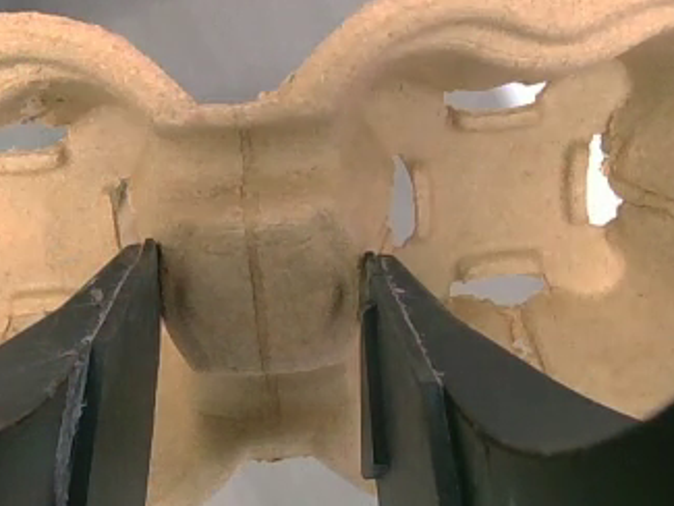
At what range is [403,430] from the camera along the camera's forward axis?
0.097 metres

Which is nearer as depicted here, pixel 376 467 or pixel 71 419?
pixel 71 419

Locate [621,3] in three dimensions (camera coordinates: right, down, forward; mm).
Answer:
(46, -41, 132)

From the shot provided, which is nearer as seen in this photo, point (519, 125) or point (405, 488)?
point (405, 488)

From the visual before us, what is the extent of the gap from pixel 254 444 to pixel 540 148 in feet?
0.292

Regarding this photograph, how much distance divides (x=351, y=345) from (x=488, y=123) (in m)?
0.061

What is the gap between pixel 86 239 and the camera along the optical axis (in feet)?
0.591

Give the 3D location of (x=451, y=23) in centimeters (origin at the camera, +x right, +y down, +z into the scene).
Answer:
(1.9, -3.8, 13.2)

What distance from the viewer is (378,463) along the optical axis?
0.120 metres

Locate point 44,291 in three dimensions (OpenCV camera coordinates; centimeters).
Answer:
(-6.8, 0.9, 18.6)

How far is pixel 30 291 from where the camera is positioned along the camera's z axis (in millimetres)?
185

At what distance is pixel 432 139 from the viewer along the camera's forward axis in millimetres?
179

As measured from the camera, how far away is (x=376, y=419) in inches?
4.78

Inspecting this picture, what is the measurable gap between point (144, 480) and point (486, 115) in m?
0.108

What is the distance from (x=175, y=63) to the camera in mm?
471

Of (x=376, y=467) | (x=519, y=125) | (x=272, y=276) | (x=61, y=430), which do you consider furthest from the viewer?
(x=519, y=125)

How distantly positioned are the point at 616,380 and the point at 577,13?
81 mm

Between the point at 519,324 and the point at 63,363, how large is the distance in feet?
0.402

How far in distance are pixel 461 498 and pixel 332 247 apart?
0.260 feet

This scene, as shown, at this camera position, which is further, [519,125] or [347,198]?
[519,125]

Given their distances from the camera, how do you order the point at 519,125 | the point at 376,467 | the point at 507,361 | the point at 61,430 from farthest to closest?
1. the point at 519,125
2. the point at 376,467
3. the point at 507,361
4. the point at 61,430

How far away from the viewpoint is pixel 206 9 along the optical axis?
480mm

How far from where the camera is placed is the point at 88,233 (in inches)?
7.06
